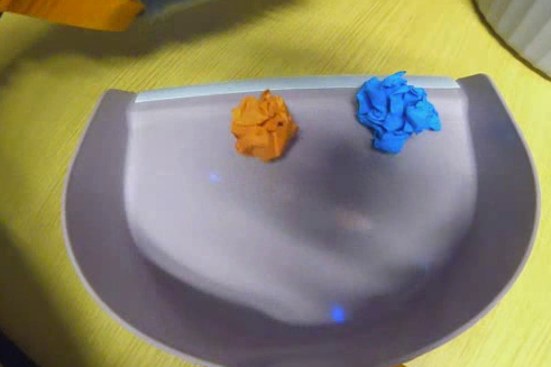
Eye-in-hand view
**Question:** After mirroring the image left-to-right, would the blue paper ball near x=396, y=111 sit to the right or left of the grey-lilac dustpan?
**Answer:** left

**Question:** Working leftmost-first in the camera view, which should be grasped before the other, the blue paper ball near x=396, y=111 or the grey-lilac dustpan?
**Answer:** the grey-lilac dustpan

**Question:** If someone viewed this photo upside down, would the grey-lilac dustpan look higher than the orange paper ball near x=262, y=126 to them?
**Answer:** yes

**Question:** If y increases upward from the bottom of the image, is the y of the orange paper ball near x=262, y=126 minus the y of the grey-lilac dustpan negative or positive?
**Answer:** positive

